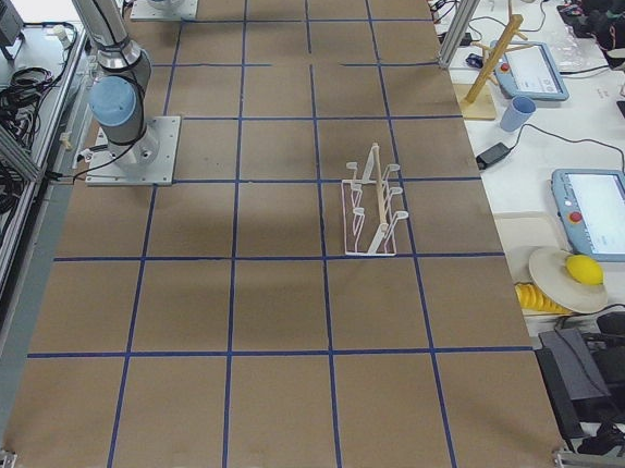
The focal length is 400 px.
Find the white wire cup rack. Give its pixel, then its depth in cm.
(370, 218), 111.5 cm
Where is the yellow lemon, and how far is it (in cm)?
(584, 268), 104.2 cm
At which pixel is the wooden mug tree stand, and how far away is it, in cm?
(476, 99), 140.6 cm
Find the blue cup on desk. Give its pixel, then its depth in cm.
(521, 108), 131.0 cm
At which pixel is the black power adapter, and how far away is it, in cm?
(500, 150), 130.3 cm
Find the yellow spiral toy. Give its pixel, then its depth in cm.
(529, 297), 104.2 cm
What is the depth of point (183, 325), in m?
0.98
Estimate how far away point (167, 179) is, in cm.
117.4
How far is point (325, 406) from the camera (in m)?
0.89
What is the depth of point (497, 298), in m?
1.00
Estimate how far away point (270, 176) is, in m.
1.19
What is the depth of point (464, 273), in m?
1.03
